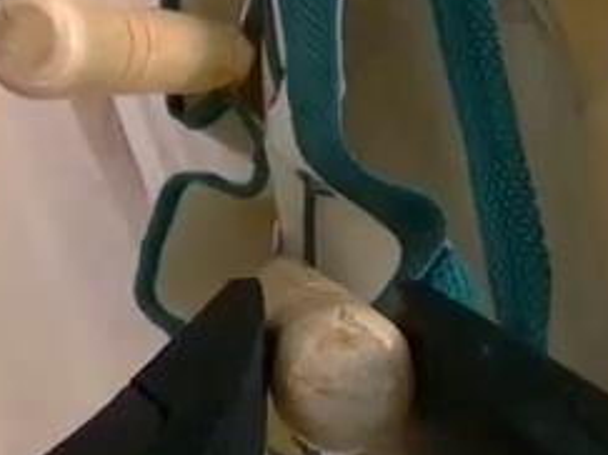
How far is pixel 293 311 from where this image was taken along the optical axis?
9.7 cm

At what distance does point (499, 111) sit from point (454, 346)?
0.066 meters

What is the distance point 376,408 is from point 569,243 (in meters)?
0.197

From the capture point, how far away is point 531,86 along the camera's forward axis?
27.5 cm

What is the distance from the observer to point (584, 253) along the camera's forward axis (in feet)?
0.888

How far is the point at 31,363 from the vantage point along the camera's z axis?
284 millimetres

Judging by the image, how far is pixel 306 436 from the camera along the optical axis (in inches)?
3.69

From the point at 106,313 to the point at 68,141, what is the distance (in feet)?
0.215

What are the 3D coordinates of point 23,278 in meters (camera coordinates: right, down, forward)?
(-0.101, 0.018, 0.289)

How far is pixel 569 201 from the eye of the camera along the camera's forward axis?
273 mm

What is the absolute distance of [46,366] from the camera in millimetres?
283

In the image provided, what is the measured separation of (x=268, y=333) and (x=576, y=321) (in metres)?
0.197

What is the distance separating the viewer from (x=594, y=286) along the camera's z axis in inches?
10.59

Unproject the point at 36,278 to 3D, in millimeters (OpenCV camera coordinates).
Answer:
(-96, 18, 288)

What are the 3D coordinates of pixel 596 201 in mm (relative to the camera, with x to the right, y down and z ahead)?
(96, -9, 271)

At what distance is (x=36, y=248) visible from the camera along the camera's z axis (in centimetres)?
29.0
